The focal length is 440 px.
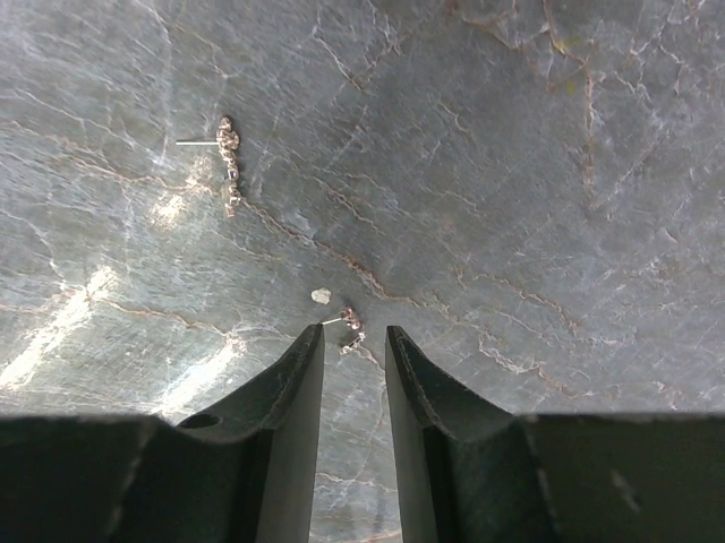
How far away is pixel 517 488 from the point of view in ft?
0.122

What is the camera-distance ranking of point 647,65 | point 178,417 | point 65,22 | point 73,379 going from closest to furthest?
point 65,22, point 647,65, point 73,379, point 178,417

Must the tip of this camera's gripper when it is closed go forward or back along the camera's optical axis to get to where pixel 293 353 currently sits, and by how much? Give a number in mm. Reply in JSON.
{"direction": "back", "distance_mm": 32}

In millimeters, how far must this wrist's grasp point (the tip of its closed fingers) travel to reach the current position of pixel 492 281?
56

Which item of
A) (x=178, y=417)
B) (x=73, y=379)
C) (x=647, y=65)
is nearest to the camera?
(x=647, y=65)

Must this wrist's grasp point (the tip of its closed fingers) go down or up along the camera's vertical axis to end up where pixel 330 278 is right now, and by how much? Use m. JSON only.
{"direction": "up", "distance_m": 0.019}

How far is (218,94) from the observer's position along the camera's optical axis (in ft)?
0.355

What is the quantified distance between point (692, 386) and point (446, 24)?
242 millimetres

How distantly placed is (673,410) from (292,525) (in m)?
0.260

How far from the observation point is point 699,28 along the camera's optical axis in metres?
0.120

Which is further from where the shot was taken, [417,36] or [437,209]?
[437,209]

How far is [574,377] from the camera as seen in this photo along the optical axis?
21.3 cm

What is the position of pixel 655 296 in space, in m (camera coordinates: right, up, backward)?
(0.126, -0.010, -0.187)

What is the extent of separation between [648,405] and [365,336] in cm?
18.3

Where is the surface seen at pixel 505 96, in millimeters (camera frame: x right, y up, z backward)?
(40, 49, -122)

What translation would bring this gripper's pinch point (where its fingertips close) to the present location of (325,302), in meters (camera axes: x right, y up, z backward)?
(-0.010, 0.010, -0.006)

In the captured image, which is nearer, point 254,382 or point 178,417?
point 254,382

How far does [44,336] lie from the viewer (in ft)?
0.467

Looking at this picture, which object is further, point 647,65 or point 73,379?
point 73,379

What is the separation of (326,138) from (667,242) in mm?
138

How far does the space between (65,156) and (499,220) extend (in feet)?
0.415

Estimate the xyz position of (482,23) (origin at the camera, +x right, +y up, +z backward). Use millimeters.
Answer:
(30, 62, -109)

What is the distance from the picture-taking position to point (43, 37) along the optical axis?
0.312 feet

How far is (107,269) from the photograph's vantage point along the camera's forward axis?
0.132 m

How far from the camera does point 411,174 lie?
0.431 ft

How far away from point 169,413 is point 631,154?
19.2 cm

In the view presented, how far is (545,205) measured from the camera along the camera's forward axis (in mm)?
147
